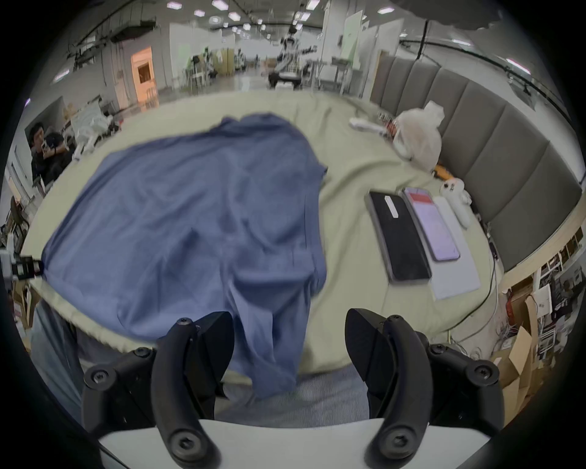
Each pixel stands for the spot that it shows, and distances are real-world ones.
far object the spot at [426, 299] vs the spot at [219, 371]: the spot at [426, 299]
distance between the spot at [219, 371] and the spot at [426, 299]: 24.6 cm
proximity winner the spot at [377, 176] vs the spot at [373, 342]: the spot at [373, 342]
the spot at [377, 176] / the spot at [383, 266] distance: 19.6 cm
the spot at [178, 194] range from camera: 23.6 cm
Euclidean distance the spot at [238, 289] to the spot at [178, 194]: 19.3 cm
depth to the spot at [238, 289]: 15.8 cm
